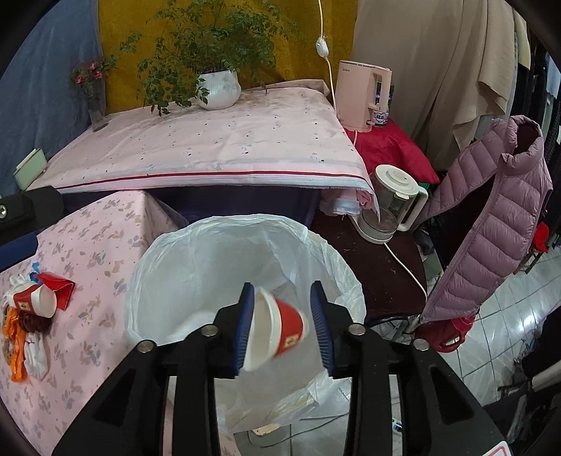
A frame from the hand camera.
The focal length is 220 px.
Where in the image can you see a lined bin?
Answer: (245, 245)
